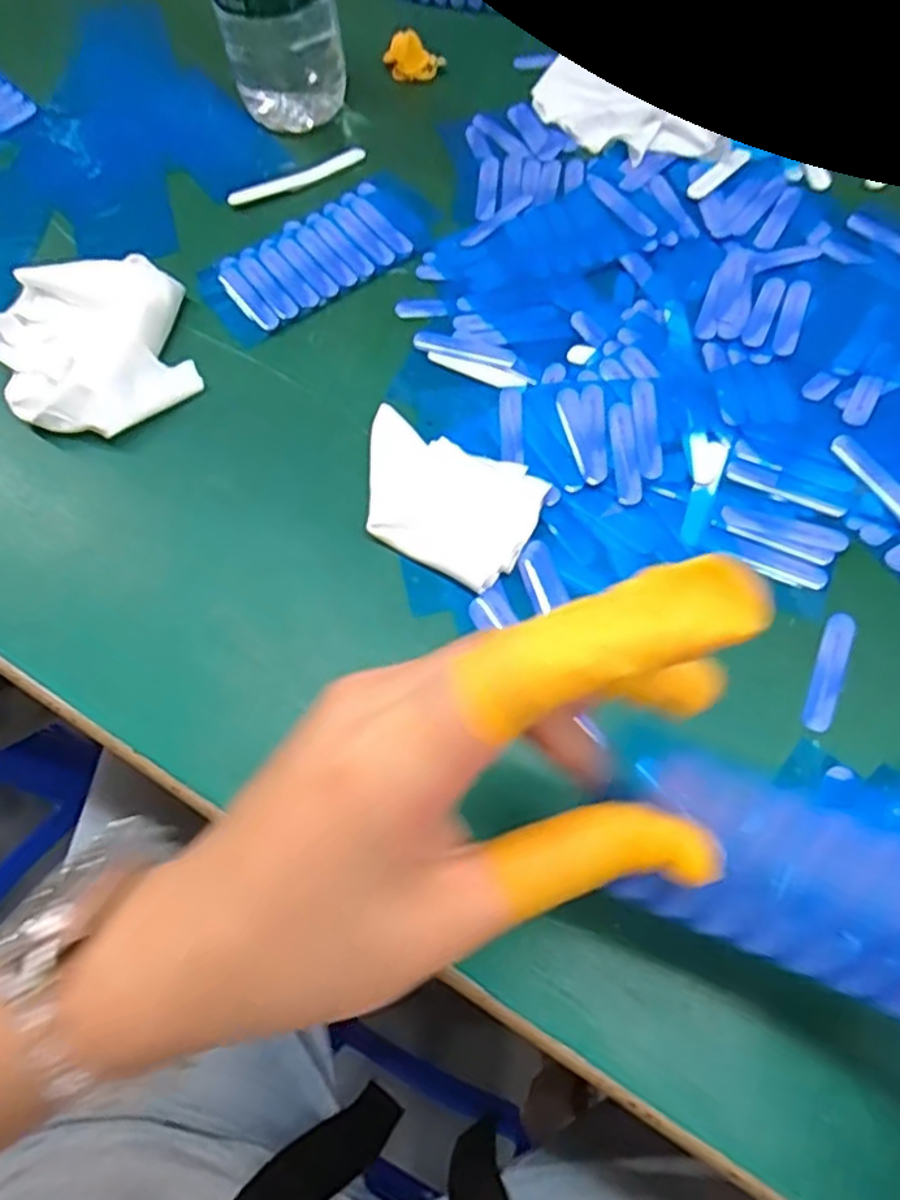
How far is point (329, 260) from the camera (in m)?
0.40
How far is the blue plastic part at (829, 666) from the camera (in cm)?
29.0
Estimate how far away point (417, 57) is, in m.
0.45
